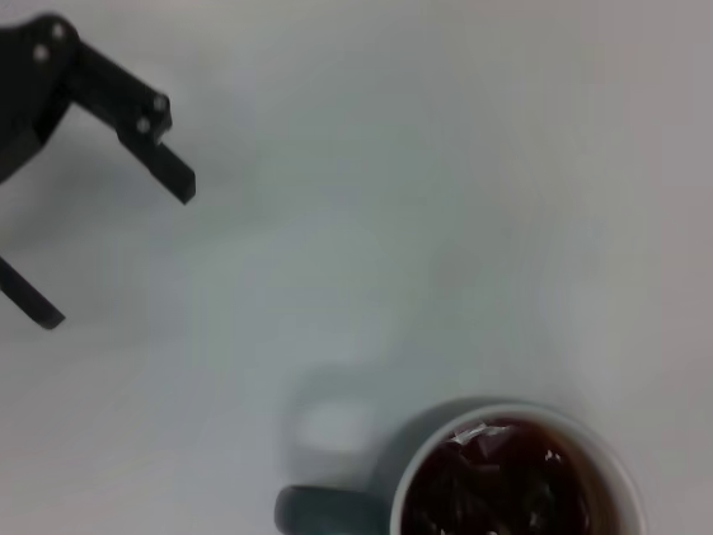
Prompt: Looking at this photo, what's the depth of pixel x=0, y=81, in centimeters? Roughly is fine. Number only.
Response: 26

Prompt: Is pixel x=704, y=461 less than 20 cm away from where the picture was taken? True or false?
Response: False.

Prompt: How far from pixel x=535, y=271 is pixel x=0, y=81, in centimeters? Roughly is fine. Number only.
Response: 23

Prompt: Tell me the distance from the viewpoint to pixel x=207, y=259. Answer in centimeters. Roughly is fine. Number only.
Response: 34

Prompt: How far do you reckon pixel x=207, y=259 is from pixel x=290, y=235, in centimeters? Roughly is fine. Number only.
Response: 4

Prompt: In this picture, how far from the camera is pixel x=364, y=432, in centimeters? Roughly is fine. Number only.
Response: 33

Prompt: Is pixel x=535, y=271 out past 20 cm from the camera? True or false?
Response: True.

